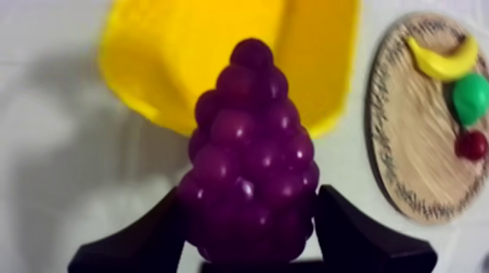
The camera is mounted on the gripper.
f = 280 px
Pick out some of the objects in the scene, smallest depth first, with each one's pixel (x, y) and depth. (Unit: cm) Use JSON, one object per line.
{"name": "yellow plastic bowl", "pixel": [158, 56], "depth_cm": 28.4}
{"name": "green toy fruit", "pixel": [471, 93], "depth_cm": 30.5}
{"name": "yellow toy banana", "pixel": [452, 67], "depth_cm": 31.5}
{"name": "red toy fruit", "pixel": [473, 145], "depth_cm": 32.8}
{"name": "round wooden board", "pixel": [412, 131], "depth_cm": 34.6}

